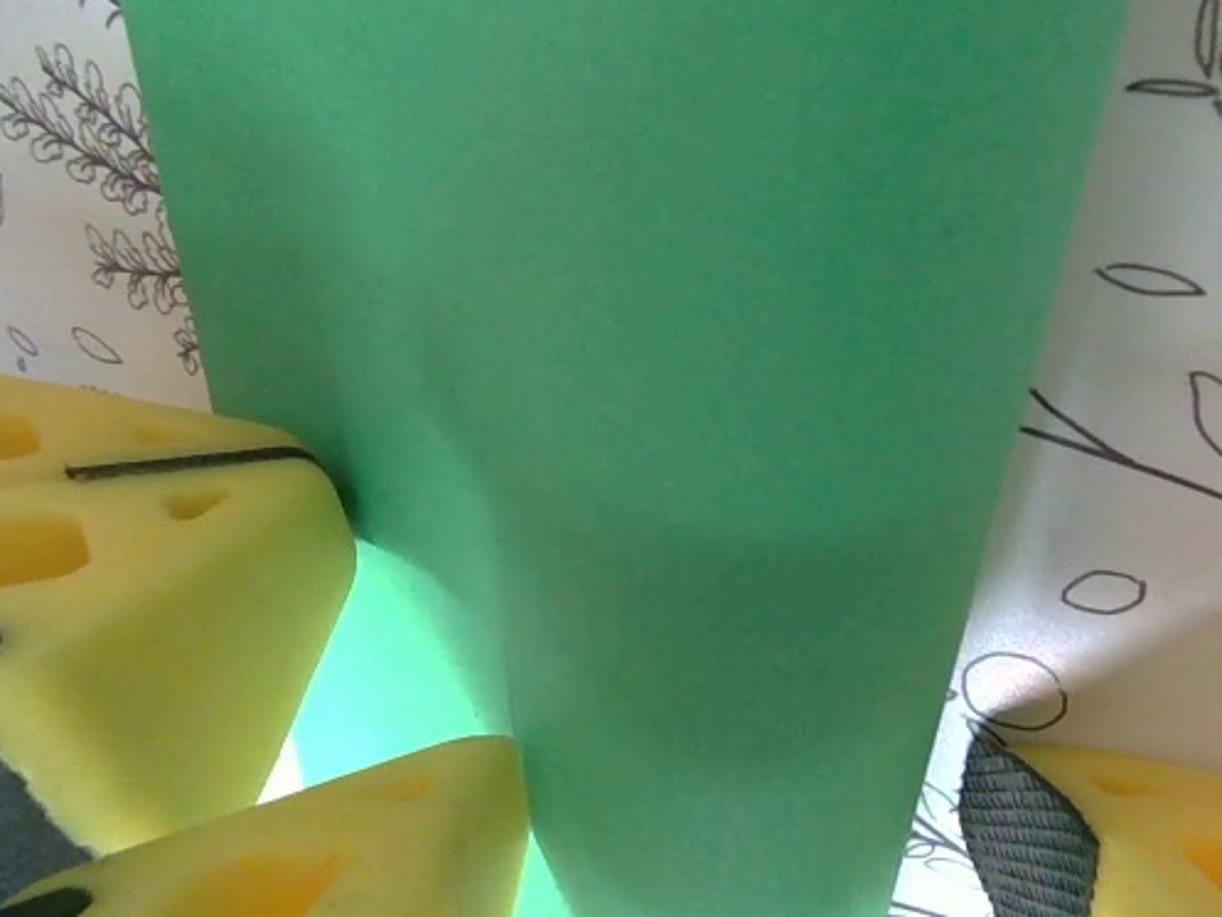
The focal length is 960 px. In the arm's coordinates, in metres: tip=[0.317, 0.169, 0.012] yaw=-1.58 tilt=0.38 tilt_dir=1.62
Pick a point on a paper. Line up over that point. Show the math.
Paper: pixel (679, 261)
Going straight down, the gripper lands at: (769, 773)
Offset right in the picture ≈ -0.003 m
Offset up in the picture ≈ 0.053 m
Picture right, in the arm's axes = (cos(yaw), sin(yaw)) = (cos(-1.58), sin(-1.58)) = (-0.009, -1.000)
Picture up, in the arm's axes = (-sin(yaw), cos(yaw)) = (1.000, -0.009)
Move = offset right * picture right + offset up * picture up = -0.003 * (-0.009, -1.000) + 0.053 * (1.000, -0.009) = (0.053, 0.003) m
Goal = tip + move = (0.317, 0.169) + (0.053, 0.003) = (0.370, 0.172) m
Distance to move = sqrt(0.053^2 + 0.003^2) = 0.053 m
Lined up before the move (within 0.02 m)? 0.053 >= 0.02, so no
